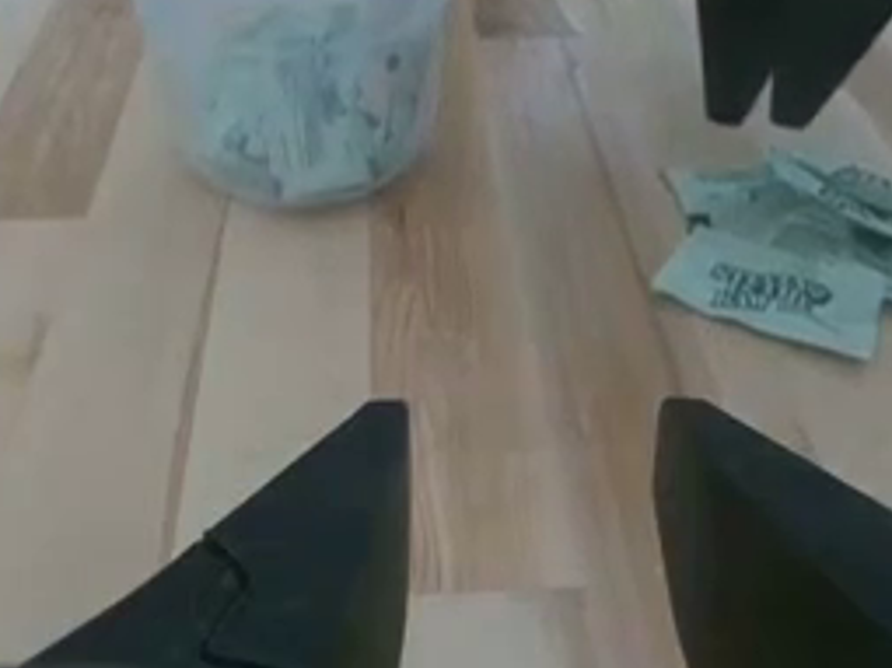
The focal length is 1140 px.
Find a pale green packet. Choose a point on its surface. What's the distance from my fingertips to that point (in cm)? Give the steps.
Where the fingertips would meet: pixel (539, 438), depth ≈ 10.9 cm
Pale green packet: pixel (792, 295), depth ≈ 31.4 cm
Ahead = object depth - fingertip depth = 31.4 - 10.9 = 20.5 cm
Right of the fingertips ≈ 9.0 cm
Down from the fingertips ≈ -0.4 cm
Total distance = √(ahead² + right² + down²) = √(20.5² + 9.0² + (-0.4)²) = 22.4 cm
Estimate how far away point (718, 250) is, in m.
0.33
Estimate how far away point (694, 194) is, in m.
0.36
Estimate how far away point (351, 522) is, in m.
0.08
